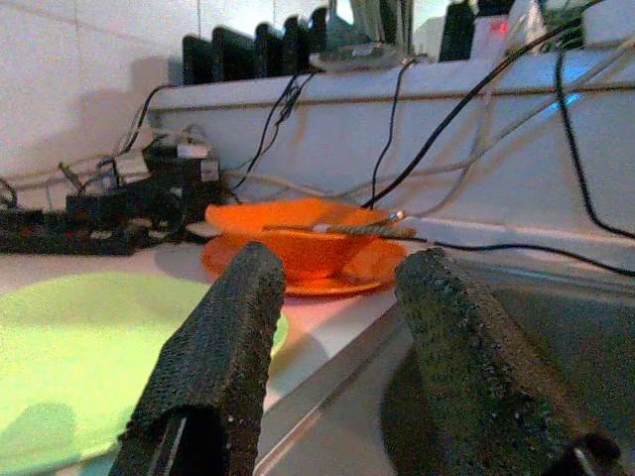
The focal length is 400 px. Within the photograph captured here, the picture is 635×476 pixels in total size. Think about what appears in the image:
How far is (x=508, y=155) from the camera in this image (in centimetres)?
46.9

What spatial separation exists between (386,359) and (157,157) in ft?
1.830

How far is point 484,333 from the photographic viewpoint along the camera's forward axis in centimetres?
6.7

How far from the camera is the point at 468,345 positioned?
0.229 feet

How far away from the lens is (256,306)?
7.6cm

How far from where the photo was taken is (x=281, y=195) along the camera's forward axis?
65.5 cm

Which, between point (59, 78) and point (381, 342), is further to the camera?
point (59, 78)

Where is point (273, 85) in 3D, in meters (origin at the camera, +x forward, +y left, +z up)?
(0.628, 0.067, 0.236)

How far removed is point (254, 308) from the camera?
0.074 m

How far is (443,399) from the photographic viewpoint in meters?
0.078

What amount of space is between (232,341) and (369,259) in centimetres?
36.9

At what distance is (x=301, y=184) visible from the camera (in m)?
0.639

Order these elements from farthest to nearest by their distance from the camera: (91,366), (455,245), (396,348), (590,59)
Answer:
(455,245) > (590,59) > (396,348) > (91,366)

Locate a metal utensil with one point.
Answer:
(342,228)

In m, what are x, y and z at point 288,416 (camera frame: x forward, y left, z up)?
(0.201, 0.014, -0.091)

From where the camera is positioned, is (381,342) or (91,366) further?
(381,342)

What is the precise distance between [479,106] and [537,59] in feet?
0.240

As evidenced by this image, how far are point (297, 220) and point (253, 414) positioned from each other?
1.374 ft
